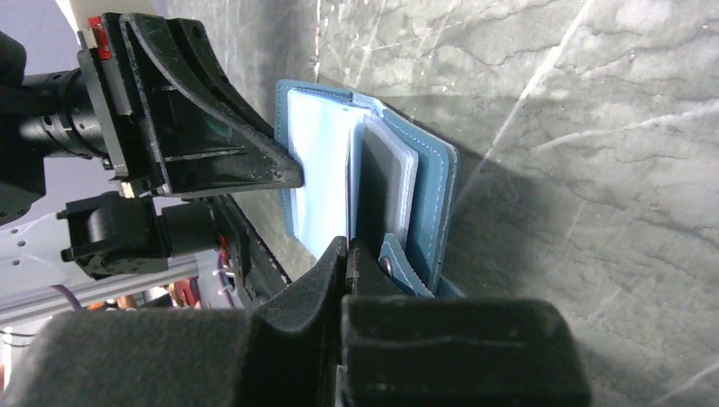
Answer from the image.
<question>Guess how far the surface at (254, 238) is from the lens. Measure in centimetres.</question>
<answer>around 36.8 centimetres</answer>
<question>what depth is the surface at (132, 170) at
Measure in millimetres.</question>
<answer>around 209 millimetres</answer>
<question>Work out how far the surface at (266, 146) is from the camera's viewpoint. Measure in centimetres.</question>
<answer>around 21.0 centimetres</answer>
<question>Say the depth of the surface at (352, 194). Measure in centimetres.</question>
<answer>around 16.1 centimetres</answer>
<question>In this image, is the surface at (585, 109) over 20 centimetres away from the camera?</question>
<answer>no</answer>
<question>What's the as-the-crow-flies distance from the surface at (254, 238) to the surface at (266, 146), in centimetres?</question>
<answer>around 18.0 centimetres</answer>
